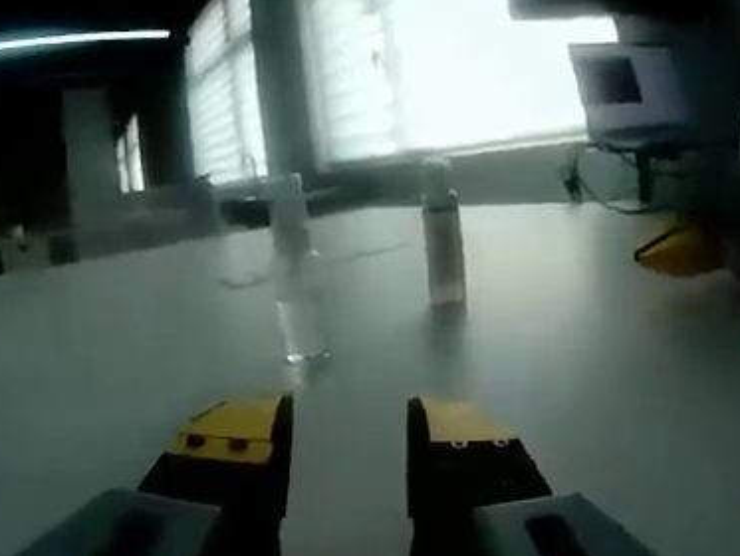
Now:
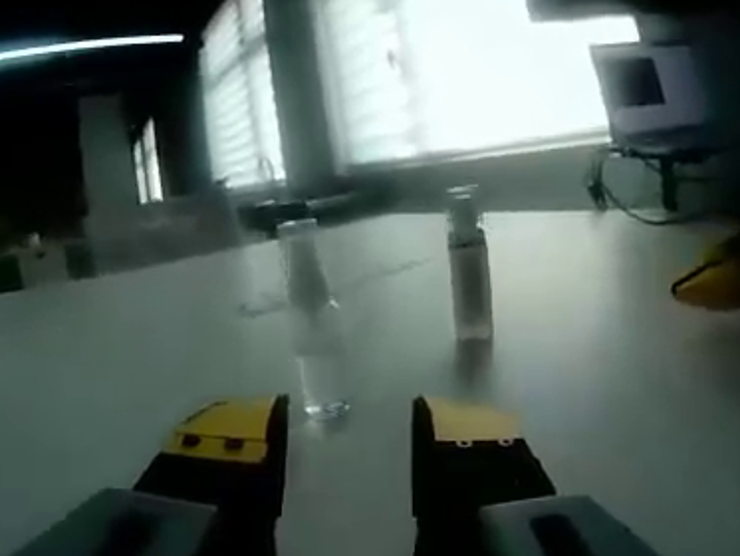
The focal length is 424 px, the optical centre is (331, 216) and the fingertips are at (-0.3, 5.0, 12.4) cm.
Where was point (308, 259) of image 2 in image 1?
[292, 214]
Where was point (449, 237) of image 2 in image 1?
[424, 210]
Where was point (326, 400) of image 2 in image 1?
[308, 348]
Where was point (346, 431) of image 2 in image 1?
[327, 375]
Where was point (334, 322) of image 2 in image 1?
[315, 272]
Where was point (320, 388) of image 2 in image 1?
[302, 335]
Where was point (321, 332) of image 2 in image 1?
[303, 278]
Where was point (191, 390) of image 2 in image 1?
[178, 370]
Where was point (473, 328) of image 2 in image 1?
[446, 289]
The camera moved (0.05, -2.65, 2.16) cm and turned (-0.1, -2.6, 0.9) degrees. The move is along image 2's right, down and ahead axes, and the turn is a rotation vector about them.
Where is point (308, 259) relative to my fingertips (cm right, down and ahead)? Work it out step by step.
Same point in image 1: (292, 214)
Lens distortion: small
Corrected for the turn = (292, 214) rotated by (0.1, 2.6, -0.9) degrees = (311, 214)
Shift in y = 214 - 259 = -45 px
Pixels from centre = 214 - 216 = -2 px
Depth = (focal length * move down - pixels from centre * move ahead) / shift = (424 * (-2.65) - (-2) * 2.16) / (-45) = (-1123.6 - (-4.32)) / (-45) = -1119.28 / (-45) = 24.9 cm
Right of the camera = (x - centre x) * depth / focal length = (308 - 331) * 24.9 / 424 = -1.4 cm
Down from the camera = (y - centre y) * depth / focal length = (259 - 216) * 24.9 / 424 = 2.5 cm
From the fingertips = (right, down, depth) - fingertips = (-1.4, 2.5, 24.9) - (-0.3, 5.0, 12.4) = (-1.1, -2.5, 12.5) cm
Between the fingers? no
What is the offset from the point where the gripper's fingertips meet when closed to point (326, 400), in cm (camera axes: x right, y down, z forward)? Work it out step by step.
Same point in image 1: (308, 348)
Lens distortion: too large to triangulate
Estimated depth ≈ 24.9 cm
Right of the camera ≈ -0.3 cm
Down from the camera ≈ 11.5 cm
From the fingertips = (right, down, depth) - fingertips = (-0.3, 11.5, 24.9) - (-0.3, 5.0, 12.4) = (0.0, 6.5, 12.5) cm
Between the fingers? no
